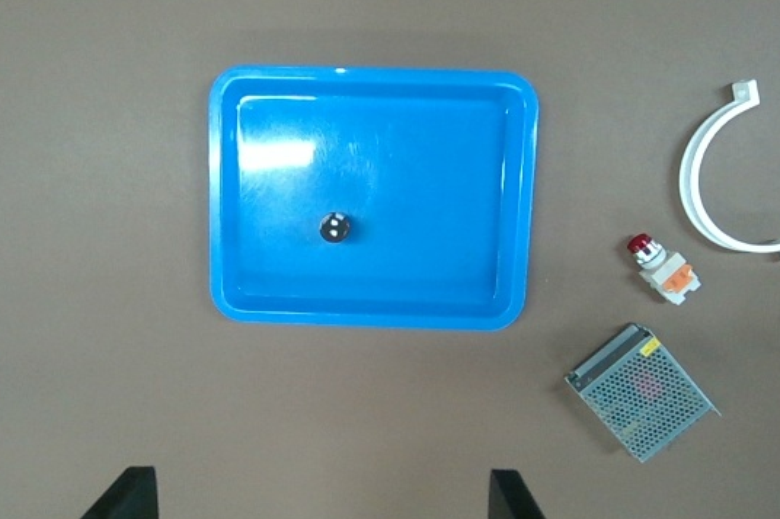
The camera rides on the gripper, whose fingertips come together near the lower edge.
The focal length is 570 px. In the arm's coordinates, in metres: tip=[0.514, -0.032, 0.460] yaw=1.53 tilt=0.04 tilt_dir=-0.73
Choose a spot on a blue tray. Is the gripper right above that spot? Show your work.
Blue tray: at (368, 316)
Where the gripper would land: (359, 295)
Gap right in the picture: about 0.011 m
Gap up in the picture: about -0.019 m
Picture right, in the arm's axes = (cos(yaw), sin(yaw)) = (cos(1.53), sin(1.53)) = (0.041, 0.999)
Picture up, in the arm's axes = (-sin(yaw), cos(yaw)) = (-0.999, 0.041)
Move = gap right * picture right + gap up * picture up = 0.011 * (0.041, 0.999) + (-0.019) * (-0.999, 0.041) = (0.019, 0.010) m
New position = tip + move = (0.514, -0.032) + (0.019, 0.010) = (0.533, -0.022) m
Length of the move = sqrt(0.019^2 + 0.010^2) = 0.021 m
Lined up (within 0.02 m)? 0.021 >= 0.02, so no
